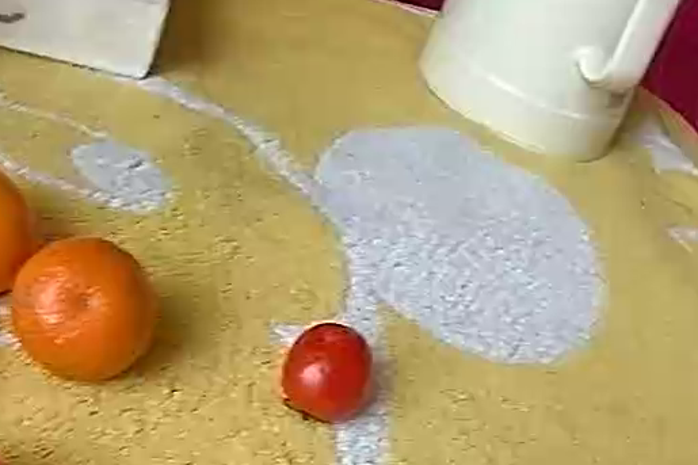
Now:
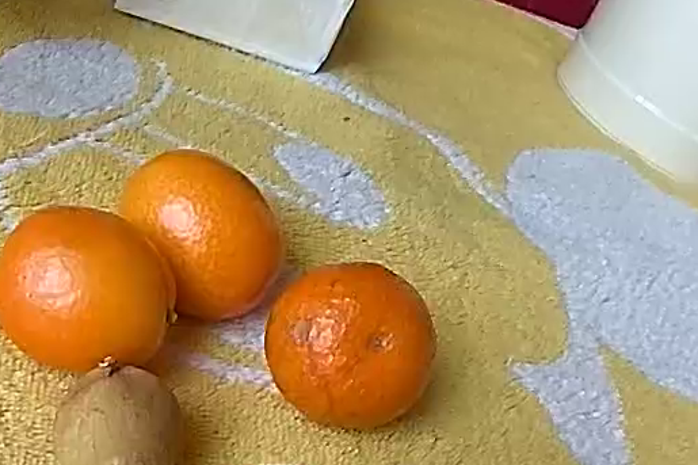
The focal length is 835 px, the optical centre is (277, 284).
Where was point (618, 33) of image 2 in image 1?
[466, 11]
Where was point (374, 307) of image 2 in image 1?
[83, 273]
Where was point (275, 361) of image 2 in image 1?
[17, 325]
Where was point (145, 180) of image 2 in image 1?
out of view
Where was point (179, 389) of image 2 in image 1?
out of view
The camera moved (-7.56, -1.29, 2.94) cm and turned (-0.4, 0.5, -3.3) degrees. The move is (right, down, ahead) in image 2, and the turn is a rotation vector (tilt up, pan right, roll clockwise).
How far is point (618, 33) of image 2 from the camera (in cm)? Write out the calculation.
Same point in image 1: (466, 11)
Lens distortion: too large to triangulate
Depth by eye ≈ 41.1 cm
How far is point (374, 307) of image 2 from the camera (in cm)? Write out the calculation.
Same point in image 1: (83, 273)
Lens distortion: small
Corrected for the turn = (83, 273) rotated by (0.4, -0.5, 3.3) degrees = (76, 256)
Parallax in x = 76 - 374 = -298 px
Pixels from centre = 76 - 277 = -201 px
Depth = (focal length × move right - pixels from centre × move ahead) / parallax = (835 × (-7.56) - (-201) × 2.94) / (-298) = (-6312.6 - (-590.94)) / (-298) = -5721.66 / (-298) = 19.2 cm
